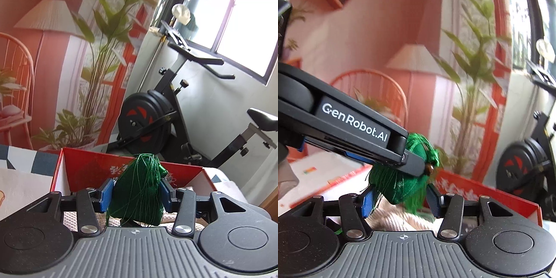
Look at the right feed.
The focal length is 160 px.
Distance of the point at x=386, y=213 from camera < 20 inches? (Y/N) Y
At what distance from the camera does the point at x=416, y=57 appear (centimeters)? around 63.9 centimeters
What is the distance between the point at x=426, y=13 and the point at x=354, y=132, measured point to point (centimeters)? around 76.3 centimeters
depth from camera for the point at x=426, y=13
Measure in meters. around 0.560 meters
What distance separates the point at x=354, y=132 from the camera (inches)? around 2.3 inches
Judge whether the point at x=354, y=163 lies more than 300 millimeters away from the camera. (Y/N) Y
